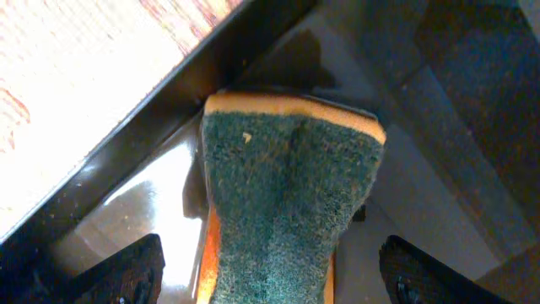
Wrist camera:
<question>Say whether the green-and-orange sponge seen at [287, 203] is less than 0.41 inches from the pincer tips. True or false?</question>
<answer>false</answer>
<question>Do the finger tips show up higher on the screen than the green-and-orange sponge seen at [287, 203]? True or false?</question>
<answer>false</answer>
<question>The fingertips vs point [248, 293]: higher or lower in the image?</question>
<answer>higher</answer>
